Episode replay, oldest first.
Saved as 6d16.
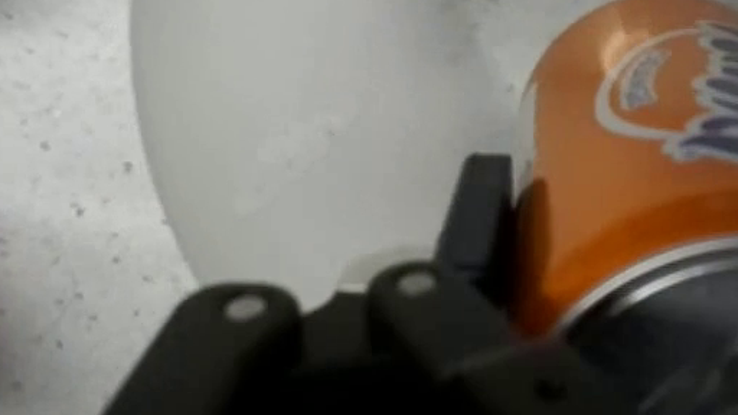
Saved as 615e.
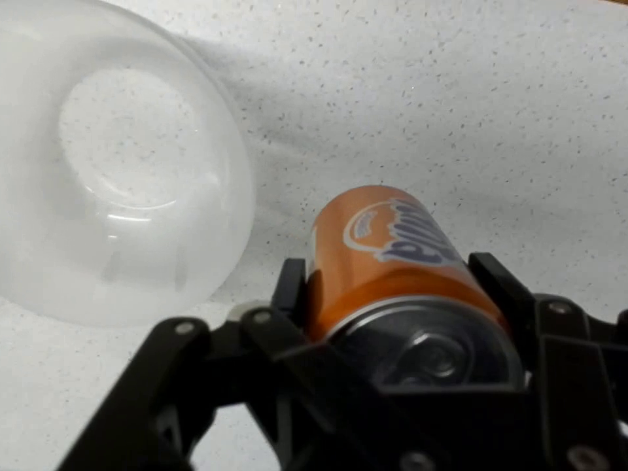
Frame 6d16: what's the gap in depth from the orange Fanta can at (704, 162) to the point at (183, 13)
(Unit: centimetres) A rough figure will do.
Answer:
5 cm
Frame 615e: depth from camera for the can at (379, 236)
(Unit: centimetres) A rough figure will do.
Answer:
15 cm
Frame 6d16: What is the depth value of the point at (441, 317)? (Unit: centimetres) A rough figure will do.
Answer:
12 cm
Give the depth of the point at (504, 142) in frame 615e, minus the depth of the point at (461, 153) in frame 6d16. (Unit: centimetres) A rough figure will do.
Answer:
9 cm
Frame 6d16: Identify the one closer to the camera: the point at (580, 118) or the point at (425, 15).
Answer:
the point at (580, 118)
